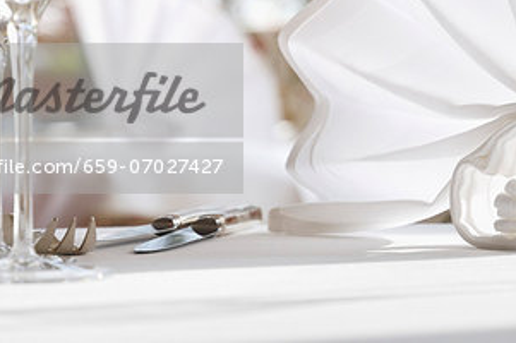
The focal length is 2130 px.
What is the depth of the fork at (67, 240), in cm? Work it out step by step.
Edges: (36, 240), (97, 237)
Physical size across the view ≈ 2.6 cm
Apparent size = √((97 - 36)² + (240 - 237)²) = 61 px
Depth = focal length · physical size / apparent size = 2130 · 2.6 / 61 = 90.8 cm
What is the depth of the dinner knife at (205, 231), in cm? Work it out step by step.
Edges: (138, 244), (262, 219)
Physical size across the view ≈ 6.0 cm
Apparent size = √((262 - 138)² + (244 - 219)²) = 126 px
Depth = focal length · physical size / apparent size = 2130 · 6.0 / 126 = 101.4 cm
